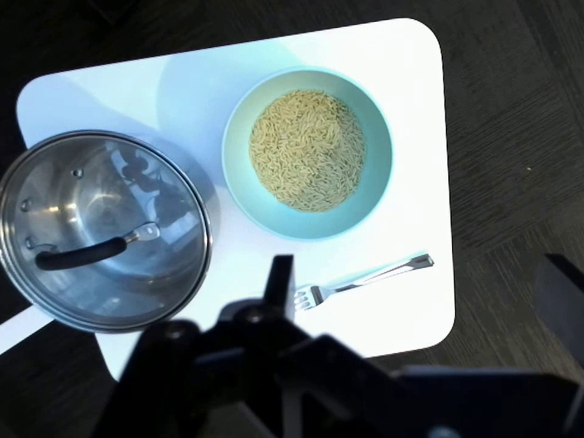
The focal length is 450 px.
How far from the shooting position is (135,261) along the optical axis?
447mm

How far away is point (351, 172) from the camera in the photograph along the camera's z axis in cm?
43.0

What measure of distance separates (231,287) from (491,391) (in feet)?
1.366

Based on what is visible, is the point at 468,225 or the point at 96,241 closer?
the point at 96,241

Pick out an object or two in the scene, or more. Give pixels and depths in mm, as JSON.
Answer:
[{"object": "blue bowl", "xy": [309, 225], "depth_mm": 418}, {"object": "steel pot", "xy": [103, 292], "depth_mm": 407}, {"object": "silver fork", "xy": [378, 277], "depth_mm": 483}]

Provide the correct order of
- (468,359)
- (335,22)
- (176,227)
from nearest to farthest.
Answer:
(176,227) < (335,22) < (468,359)

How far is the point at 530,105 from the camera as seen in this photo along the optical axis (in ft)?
3.576

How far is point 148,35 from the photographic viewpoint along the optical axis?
1.093 meters

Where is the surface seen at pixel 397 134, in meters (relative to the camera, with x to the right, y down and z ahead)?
(0.108, -0.086, 0.447)

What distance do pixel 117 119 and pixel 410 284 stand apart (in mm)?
348

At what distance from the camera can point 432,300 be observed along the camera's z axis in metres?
0.494

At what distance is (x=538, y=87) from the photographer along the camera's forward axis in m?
1.079

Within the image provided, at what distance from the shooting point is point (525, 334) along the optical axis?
1.244 m

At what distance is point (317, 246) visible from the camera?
1.558 ft

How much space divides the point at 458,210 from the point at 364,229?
0.788 meters

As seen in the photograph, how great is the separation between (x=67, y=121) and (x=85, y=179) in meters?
0.074

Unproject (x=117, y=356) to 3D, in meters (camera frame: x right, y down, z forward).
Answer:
(-0.186, 0.147, 0.497)

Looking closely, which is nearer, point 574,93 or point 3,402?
point 574,93
